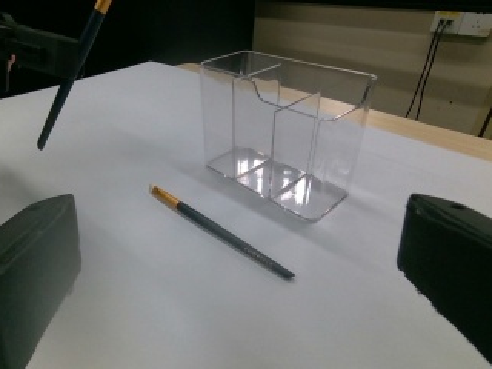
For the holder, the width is 0.132 m.
